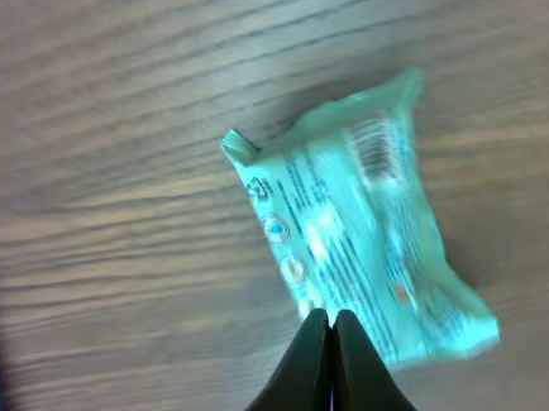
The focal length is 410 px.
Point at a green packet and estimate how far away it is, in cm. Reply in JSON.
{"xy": [332, 182], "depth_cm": 14.7}
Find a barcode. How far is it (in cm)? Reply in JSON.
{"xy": [368, 133], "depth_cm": 14.3}
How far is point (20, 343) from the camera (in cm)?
19.6
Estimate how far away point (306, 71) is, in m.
0.170
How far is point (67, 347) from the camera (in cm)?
19.7
